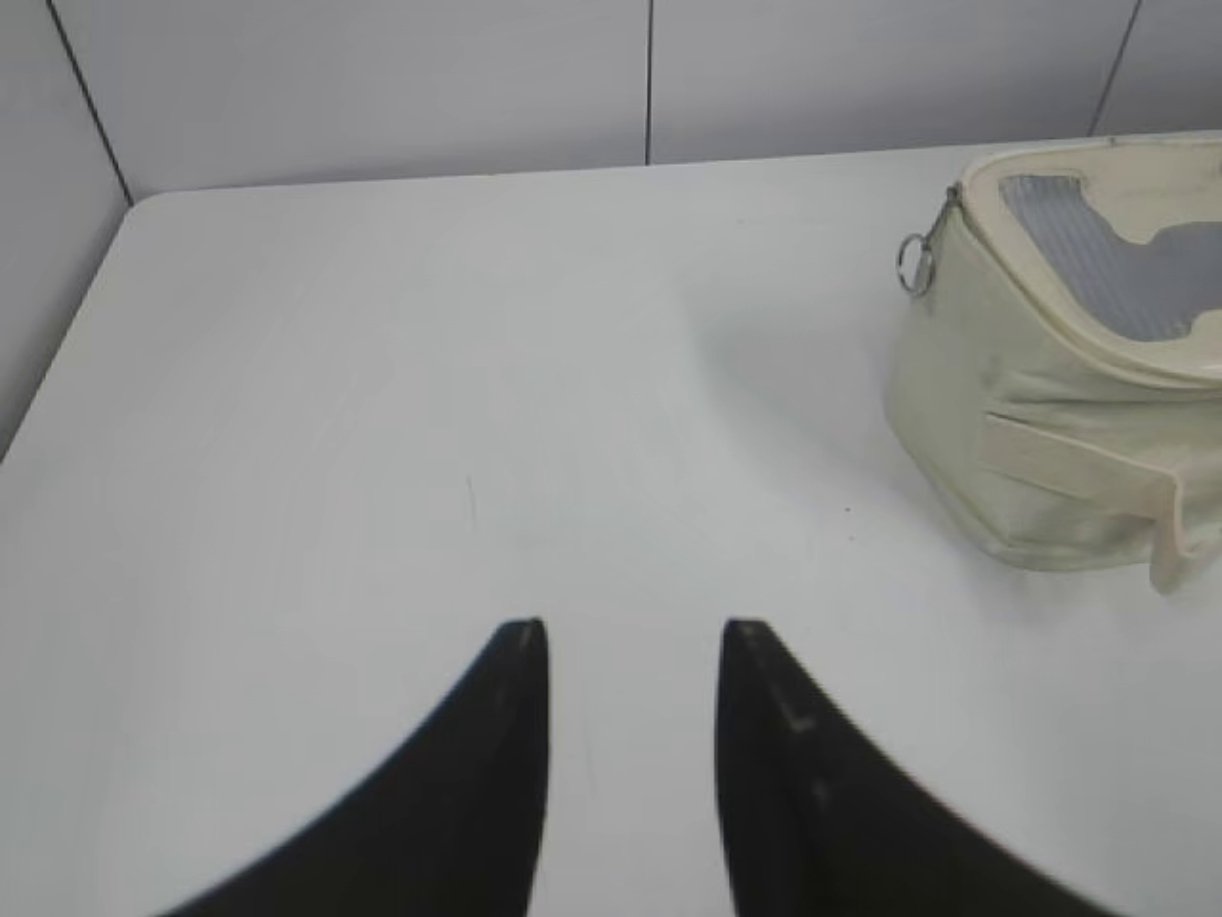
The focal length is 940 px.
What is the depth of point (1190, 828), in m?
0.364
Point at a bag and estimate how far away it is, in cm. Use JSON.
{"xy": [1041, 402], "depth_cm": 38.7}
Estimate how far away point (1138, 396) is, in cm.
35.4
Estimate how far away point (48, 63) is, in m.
0.630
